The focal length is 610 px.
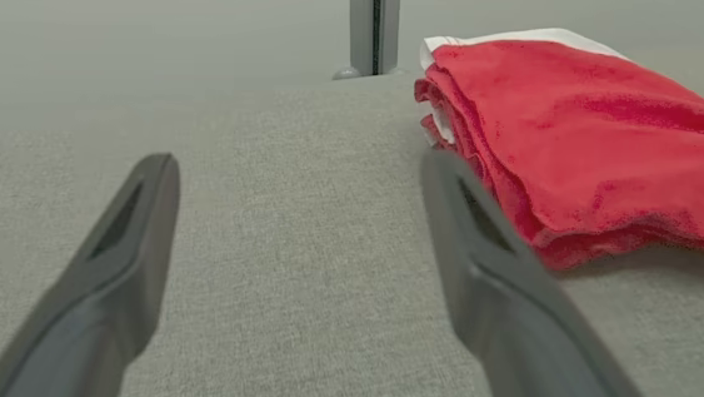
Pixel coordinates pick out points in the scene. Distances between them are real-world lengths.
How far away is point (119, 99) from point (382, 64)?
348 millimetres

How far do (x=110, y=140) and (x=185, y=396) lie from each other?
222mm

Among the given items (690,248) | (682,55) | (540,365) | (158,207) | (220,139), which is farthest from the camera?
(682,55)

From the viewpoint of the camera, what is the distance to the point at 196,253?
293mm

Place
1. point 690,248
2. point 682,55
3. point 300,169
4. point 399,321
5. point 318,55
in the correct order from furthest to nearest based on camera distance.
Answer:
point 318,55, point 682,55, point 300,169, point 690,248, point 399,321

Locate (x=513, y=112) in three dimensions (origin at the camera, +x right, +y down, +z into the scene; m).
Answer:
(0.079, -0.043, 0.304)

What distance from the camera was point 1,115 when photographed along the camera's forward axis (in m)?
0.74

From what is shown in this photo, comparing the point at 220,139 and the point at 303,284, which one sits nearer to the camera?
the point at 303,284

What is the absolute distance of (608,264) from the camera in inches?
11.22

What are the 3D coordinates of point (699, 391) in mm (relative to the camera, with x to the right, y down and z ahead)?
(125, 69, 235)

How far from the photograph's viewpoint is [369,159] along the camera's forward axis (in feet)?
1.19

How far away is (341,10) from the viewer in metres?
0.76

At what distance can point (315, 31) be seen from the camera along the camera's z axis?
2.531ft

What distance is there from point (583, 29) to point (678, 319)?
2.165ft

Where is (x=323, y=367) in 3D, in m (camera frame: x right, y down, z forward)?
(-0.011, 0.063, 0.241)

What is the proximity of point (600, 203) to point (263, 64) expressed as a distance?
1.949 ft

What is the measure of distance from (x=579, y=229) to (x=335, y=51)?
589 millimetres

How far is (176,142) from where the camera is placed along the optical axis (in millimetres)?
393

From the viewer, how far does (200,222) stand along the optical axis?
0.31 metres

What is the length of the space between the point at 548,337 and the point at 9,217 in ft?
1.07

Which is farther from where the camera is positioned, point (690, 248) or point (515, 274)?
point (690, 248)

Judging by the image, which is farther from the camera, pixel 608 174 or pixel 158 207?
pixel 608 174

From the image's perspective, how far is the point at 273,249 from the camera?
11.63 inches
